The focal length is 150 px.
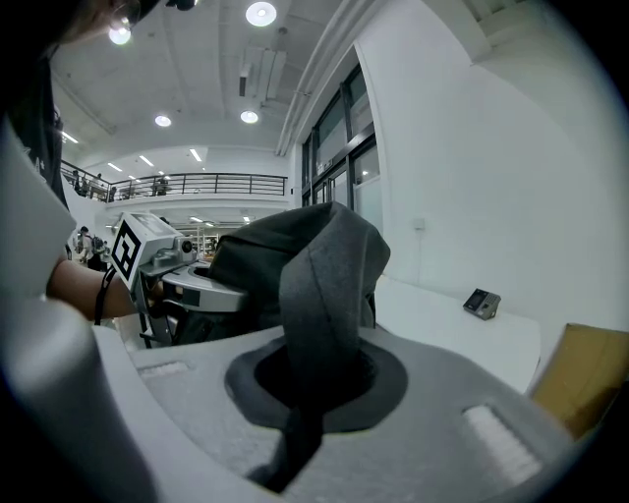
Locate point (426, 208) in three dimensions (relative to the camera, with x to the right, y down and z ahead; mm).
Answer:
(864, -311, 995)

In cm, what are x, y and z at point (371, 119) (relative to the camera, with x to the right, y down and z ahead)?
(88.0, -203.0, 182.6)

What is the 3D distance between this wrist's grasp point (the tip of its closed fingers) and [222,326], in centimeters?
11.3

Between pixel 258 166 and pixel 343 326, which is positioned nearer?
pixel 343 326

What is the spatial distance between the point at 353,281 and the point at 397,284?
1.365 metres

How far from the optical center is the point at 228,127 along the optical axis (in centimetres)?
408.9

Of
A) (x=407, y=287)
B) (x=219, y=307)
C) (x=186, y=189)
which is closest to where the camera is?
(x=219, y=307)

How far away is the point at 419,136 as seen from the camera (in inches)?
36.63

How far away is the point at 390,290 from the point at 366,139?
205.3 cm

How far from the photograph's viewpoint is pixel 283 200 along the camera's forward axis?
5.558m

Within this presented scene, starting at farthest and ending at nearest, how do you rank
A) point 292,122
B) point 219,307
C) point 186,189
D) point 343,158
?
point 186,189
point 292,122
point 343,158
point 219,307

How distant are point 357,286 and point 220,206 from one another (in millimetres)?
6230

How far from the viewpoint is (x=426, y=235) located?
1.007m

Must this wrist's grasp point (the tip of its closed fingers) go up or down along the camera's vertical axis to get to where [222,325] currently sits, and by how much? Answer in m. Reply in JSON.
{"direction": "down", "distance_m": 0.036}

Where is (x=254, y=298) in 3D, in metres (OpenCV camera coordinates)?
(-0.067, 0.054, 0.149)

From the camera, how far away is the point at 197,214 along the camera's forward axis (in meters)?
5.707

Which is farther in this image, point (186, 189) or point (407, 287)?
point (186, 189)

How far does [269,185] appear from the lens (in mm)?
5338

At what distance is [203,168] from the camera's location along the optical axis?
15.356 feet

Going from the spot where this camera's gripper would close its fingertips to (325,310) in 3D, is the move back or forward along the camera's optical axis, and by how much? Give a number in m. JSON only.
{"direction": "back", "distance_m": 0.032}

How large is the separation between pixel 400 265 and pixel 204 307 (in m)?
1.415

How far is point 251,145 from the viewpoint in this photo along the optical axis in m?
4.919

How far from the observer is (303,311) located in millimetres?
75

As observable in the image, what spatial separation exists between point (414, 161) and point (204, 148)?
7.262 meters

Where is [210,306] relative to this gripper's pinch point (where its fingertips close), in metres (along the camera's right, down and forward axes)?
(-0.103, 0.008, 0.025)

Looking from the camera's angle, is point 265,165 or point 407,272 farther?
point 265,165
